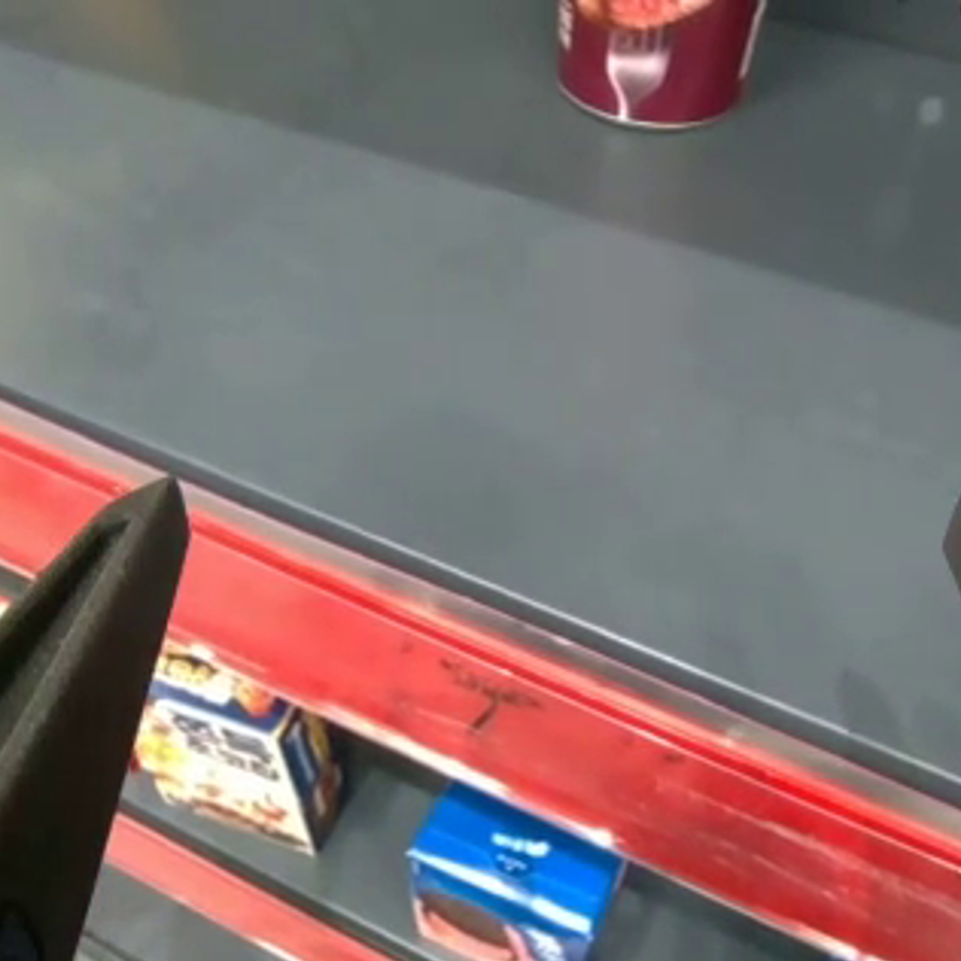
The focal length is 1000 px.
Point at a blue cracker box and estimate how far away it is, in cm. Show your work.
Position in the image: (518, 883)
Edge pixels: (412, 846), (593, 932)
Size in pixels = sqrt((593 - 412)^2 + (932 - 846)^2) = 200 px
Real size ≈ 9.8 cm
Distance from the camera = focal length * real size / size in pixels = 1000 * 9.8 / 200 = 49.0 cm
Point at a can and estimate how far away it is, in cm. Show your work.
Position in the image: (652, 50)
Edge pixels: (561, 63), (749, 63)
Size in pixels = 749 - 561 = 188 px
Real size ≈ 7.0 cm
Distance from the camera = focal length * real size / size in pixels = 1000 * 7.0 / 188 = 37.2 cm
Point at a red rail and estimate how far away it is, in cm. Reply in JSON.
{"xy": [707, 807], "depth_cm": 26.6}
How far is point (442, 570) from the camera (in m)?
0.260
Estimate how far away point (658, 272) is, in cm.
33.2
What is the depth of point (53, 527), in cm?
29.8
